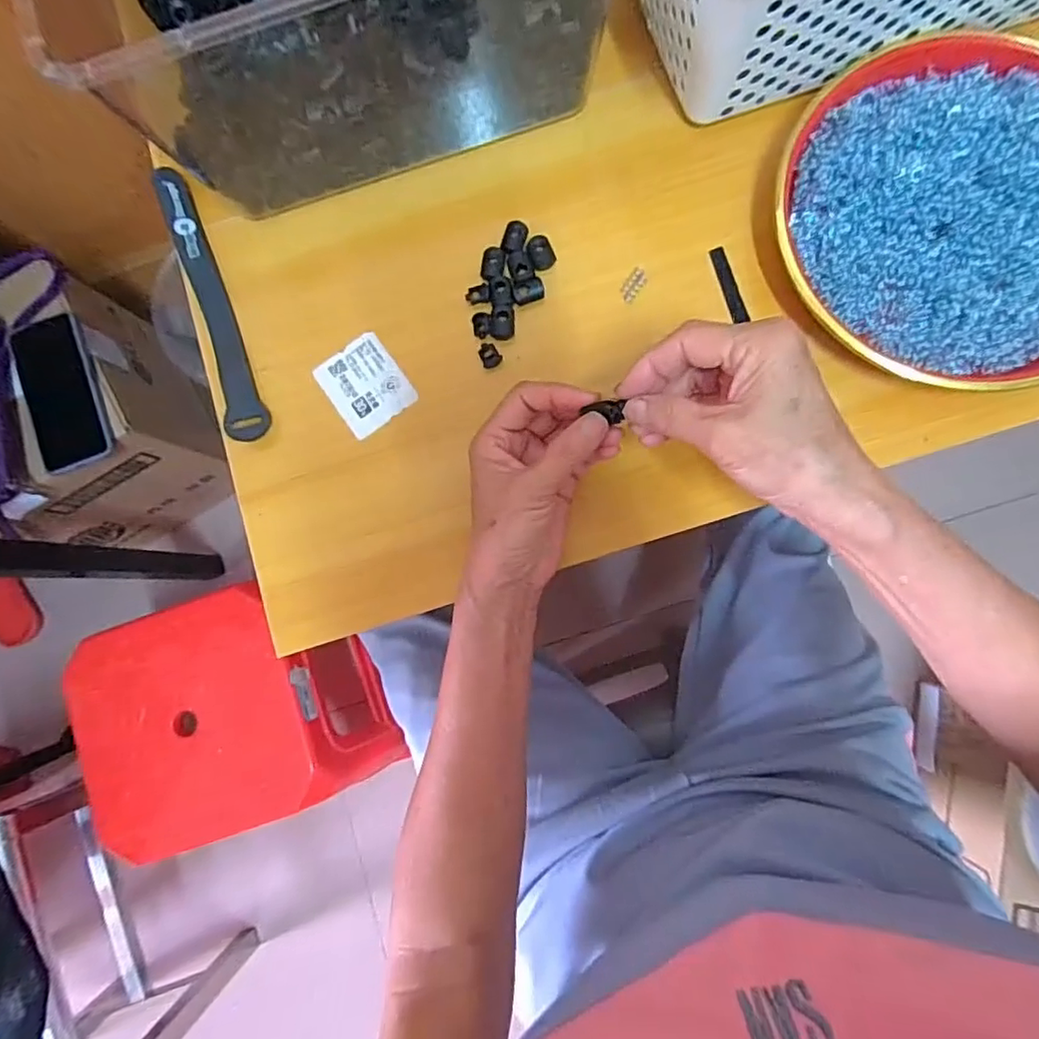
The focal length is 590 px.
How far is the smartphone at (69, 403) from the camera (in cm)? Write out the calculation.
Edge pixels: (36, 321), (86, 464)
Actual span across the view ≈ 16.2 cm
Span in the image = √((86 - 36)² + (464 - 321)²) = 151 px
Distance from the camera = focal length · actual span / span in the image = 590 · 16.2 / 151 = 63.3 cm
